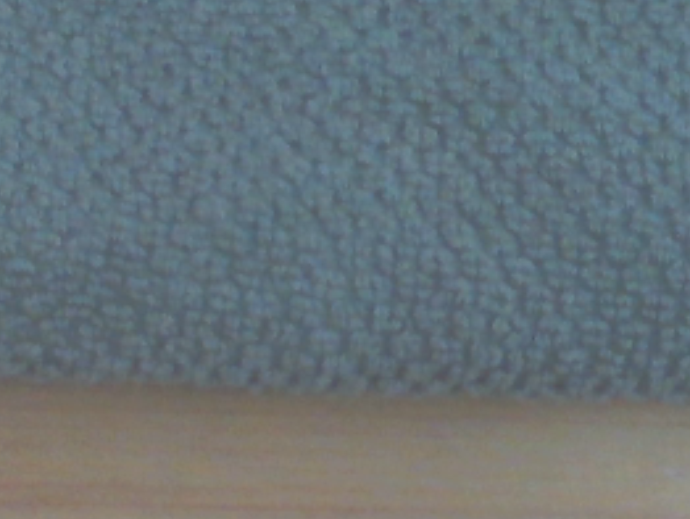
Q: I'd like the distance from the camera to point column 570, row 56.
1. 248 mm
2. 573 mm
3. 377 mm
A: 1. 248 mm
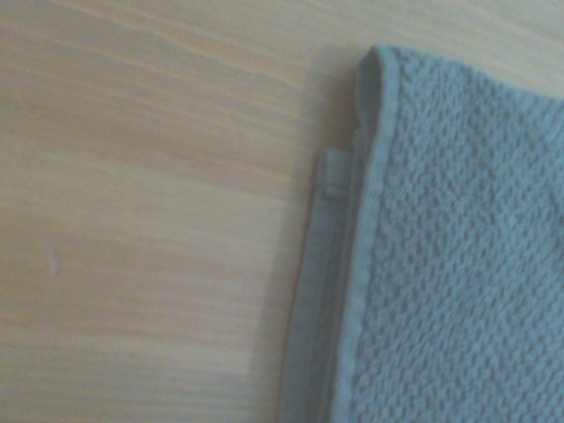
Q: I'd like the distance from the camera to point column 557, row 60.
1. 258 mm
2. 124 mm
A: 1. 258 mm
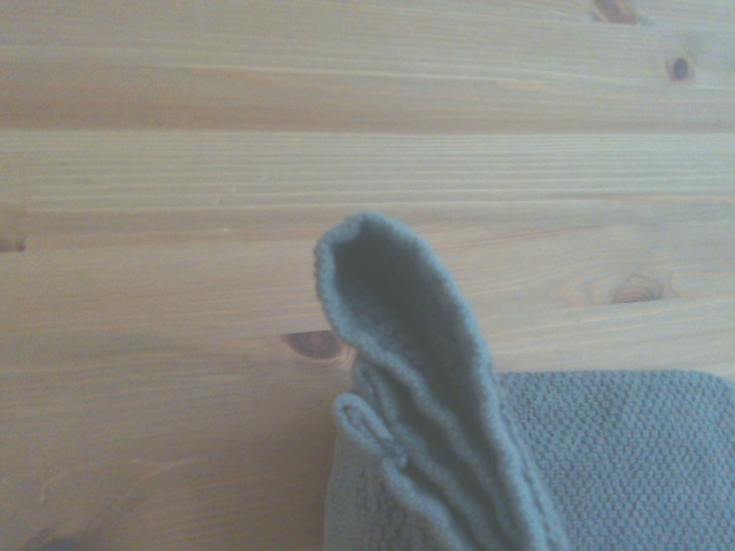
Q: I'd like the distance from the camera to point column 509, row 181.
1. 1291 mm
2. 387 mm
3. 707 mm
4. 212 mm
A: 2. 387 mm
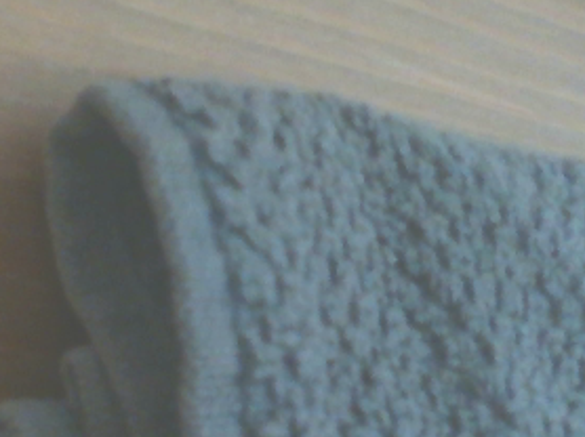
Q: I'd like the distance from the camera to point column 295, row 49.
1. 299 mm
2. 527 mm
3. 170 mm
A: 3. 170 mm
